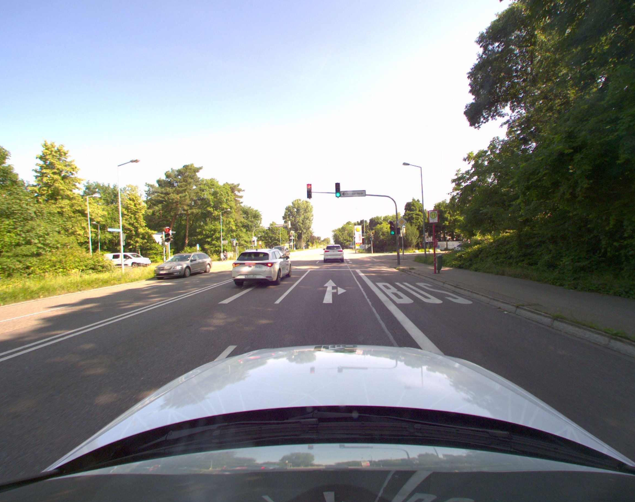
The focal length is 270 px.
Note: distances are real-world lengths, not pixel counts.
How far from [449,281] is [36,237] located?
72.3ft

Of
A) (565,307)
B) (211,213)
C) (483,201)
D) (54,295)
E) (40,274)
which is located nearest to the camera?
(565,307)

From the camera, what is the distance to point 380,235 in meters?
48.0

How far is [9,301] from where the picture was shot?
9864 millimetres

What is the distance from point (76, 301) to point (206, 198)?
40.6m

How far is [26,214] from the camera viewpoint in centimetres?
1604

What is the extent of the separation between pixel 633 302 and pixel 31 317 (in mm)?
14353

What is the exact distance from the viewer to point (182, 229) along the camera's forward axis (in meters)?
51.9

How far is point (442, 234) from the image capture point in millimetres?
46157

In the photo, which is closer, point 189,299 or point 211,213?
point 189,299

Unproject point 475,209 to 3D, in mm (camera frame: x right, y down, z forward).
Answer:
(14330, -3696, 23087)

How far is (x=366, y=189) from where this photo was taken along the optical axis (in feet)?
67.5

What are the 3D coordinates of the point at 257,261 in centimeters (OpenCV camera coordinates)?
(-216, 39, 990)

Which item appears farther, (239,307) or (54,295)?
(54,295)

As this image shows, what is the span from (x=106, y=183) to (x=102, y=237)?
17.3 meters

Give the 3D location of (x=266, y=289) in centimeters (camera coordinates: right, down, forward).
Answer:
(-179, 134, 964)

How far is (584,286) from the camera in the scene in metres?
7.42

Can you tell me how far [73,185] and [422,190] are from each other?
35.7 meters

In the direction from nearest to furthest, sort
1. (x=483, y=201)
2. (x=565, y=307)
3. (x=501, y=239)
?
1. (x=565, y=307)
2. (x=501, y=239)
3. (x=483, y=201)

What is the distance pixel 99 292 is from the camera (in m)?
11.6

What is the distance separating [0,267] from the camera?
13.8 meters

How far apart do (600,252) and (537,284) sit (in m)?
2.76

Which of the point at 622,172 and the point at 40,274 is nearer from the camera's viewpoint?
the point at 622,172
